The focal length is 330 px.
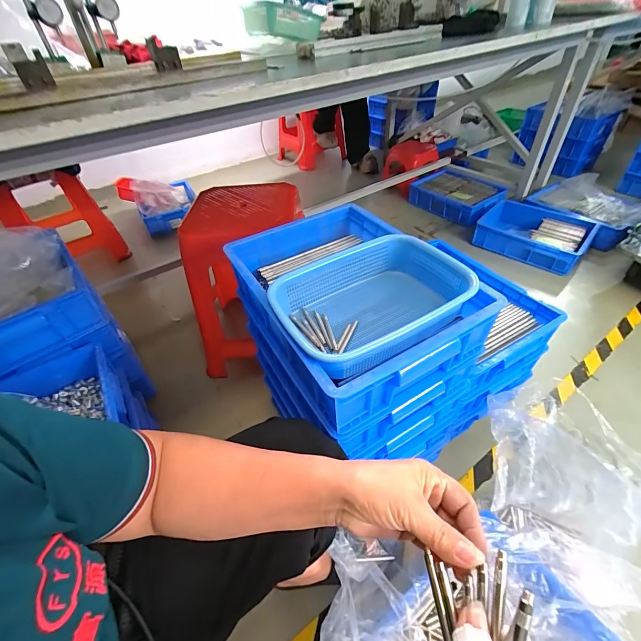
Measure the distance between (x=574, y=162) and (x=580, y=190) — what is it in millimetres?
606

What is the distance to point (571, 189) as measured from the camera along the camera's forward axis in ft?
5.03

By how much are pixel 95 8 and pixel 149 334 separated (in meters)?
0.93

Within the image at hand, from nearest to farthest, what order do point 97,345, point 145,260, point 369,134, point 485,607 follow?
point 485,607, point 97,345, point 145,260, point 369,134

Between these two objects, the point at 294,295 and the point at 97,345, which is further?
the point at 97,345

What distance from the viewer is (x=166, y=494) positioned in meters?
0.31

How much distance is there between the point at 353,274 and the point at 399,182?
54.35 inches

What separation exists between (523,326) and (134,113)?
829 mm

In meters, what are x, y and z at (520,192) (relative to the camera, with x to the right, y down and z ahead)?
(0.986, -0.629, 1.607)

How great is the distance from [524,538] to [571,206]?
4.990 feet

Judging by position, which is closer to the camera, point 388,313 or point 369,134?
point 388,313

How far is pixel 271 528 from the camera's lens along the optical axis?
11.96 inches

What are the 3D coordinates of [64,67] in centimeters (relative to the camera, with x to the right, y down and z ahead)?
(-45.9, -45.3, 58.5)

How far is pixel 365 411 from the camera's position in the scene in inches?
18.13

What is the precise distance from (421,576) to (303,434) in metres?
0.38

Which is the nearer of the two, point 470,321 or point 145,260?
point 470,321

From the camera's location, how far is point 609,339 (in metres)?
1.05

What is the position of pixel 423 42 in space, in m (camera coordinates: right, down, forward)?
(0.327, -0.881, 1.035)

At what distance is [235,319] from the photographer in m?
1.28

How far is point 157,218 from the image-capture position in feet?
5.23

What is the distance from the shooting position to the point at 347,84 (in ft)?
2.30

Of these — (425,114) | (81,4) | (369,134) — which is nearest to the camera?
(81,4)

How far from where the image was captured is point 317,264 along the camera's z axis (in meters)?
0.55
